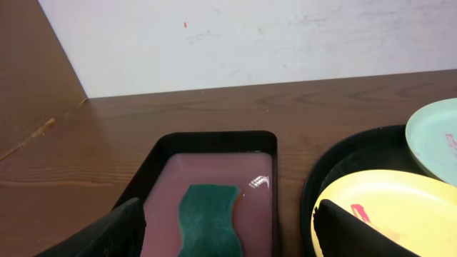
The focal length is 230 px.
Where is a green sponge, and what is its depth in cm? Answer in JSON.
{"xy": [210, 238], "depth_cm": 23.0}
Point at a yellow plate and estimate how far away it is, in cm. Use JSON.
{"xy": [402, 202], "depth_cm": 25.8}
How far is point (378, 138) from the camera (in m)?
0.344
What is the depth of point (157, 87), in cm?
63.7
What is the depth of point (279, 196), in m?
0.297
